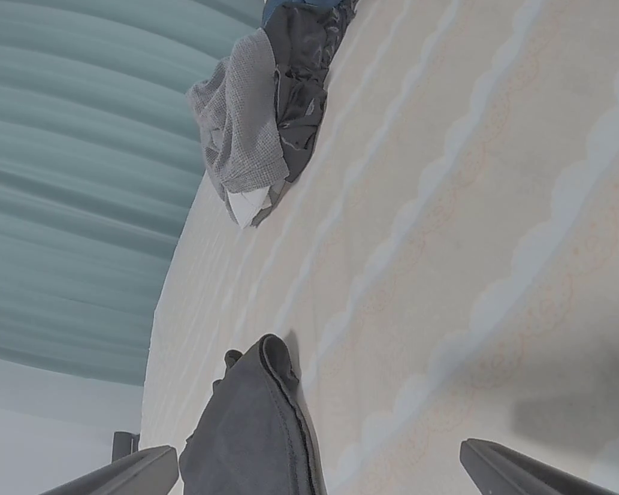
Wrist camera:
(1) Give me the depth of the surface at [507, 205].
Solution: 12.2 cm
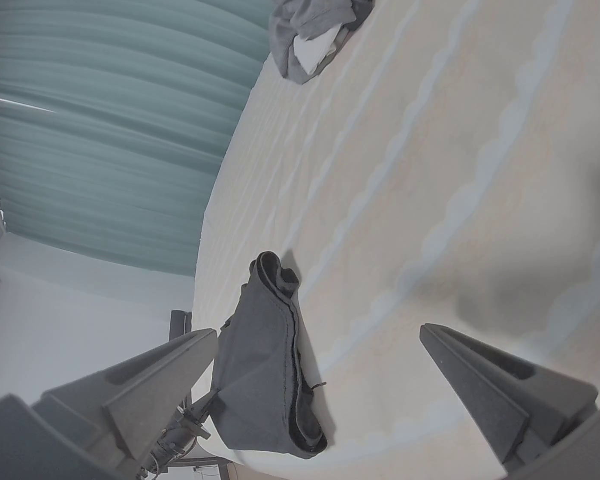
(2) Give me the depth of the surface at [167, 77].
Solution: 109.3 cm
